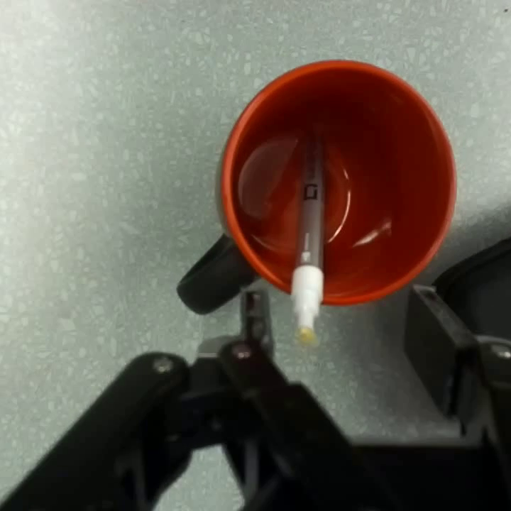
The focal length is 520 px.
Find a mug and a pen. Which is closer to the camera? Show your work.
Mug: at (387, 191), depth: about 23.4 cm
Pen: at (310, 227), depth: about 19.9 cm
Compare the depths: 19.9 < 23.4
Closer: pen
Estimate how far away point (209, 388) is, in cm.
11.9
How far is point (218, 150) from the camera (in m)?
0.267
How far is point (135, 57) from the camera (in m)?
0.259
